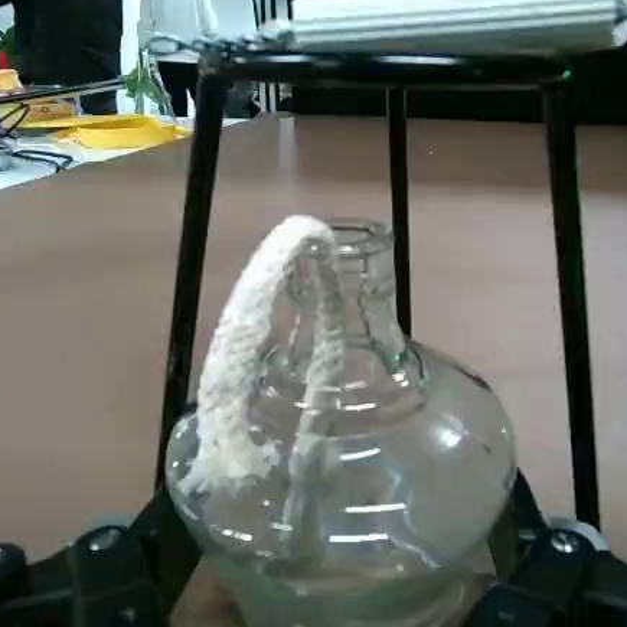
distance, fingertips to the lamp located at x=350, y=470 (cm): 4.2
